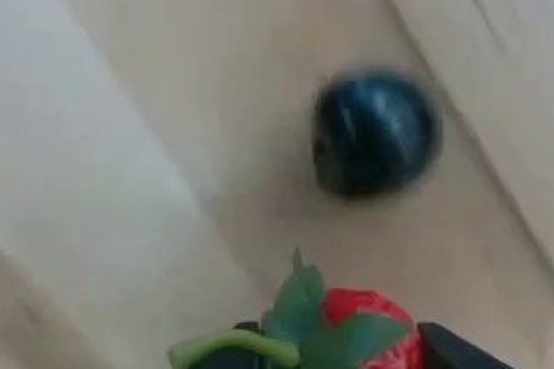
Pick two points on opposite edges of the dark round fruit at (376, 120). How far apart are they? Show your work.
Actual size ≈ 2.3 cm
Endpoints: (376, 71), (376, 193)
Apparent size = 193 − 71 = 122 px
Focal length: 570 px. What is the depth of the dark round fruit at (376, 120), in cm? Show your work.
Distance = focal length × actual size / apparent size = 570 × 2.3 / 122 = 10.7 cm
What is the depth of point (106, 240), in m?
0.121
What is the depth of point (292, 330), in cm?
9.5
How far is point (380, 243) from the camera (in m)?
0.121
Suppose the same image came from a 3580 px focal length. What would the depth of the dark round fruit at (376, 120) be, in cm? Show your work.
Distance = focal length × actual size / apparent size = 3580 × 2.3 / 122 = 67.5 cm
